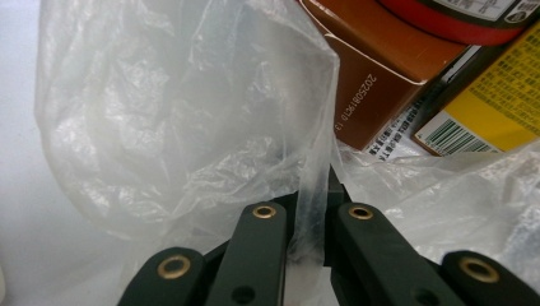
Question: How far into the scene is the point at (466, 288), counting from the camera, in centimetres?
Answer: approx. 5.1 centimetres

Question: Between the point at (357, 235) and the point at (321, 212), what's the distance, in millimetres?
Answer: approx. 19 millimetres

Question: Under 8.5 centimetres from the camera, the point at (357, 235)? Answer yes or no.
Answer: yes

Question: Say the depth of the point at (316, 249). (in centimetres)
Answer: approx. 8.1 centimetres

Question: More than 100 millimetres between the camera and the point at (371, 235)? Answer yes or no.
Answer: no

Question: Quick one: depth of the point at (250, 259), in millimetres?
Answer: approx. 57 millimetres

